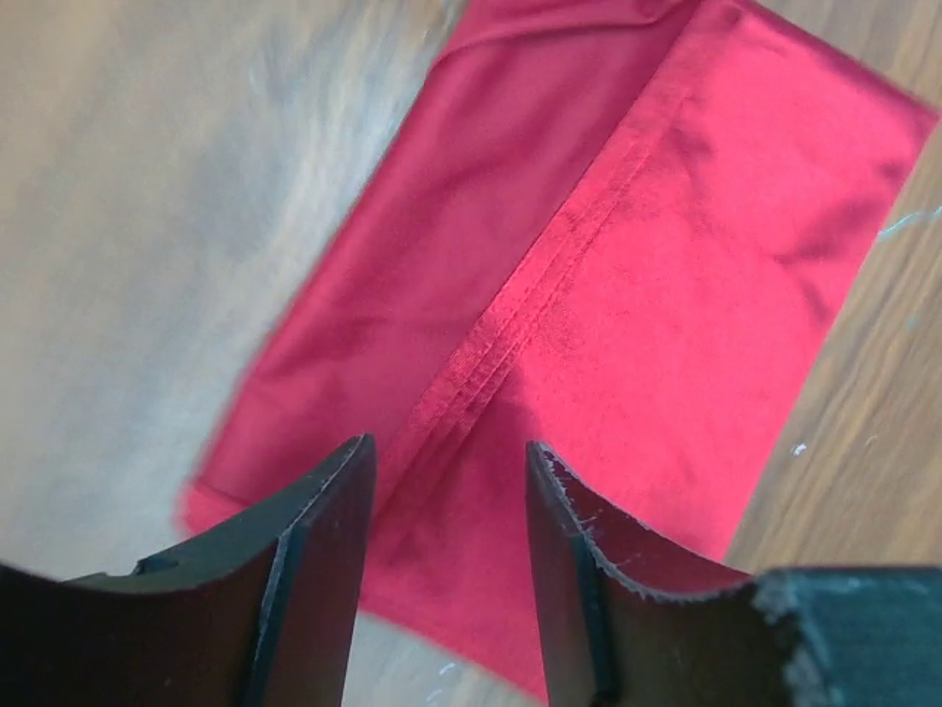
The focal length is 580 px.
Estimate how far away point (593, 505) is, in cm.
9.8
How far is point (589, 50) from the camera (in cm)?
19.2
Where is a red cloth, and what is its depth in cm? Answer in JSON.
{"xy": [604, 243], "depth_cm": 19.5}
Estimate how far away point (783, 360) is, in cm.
20.4
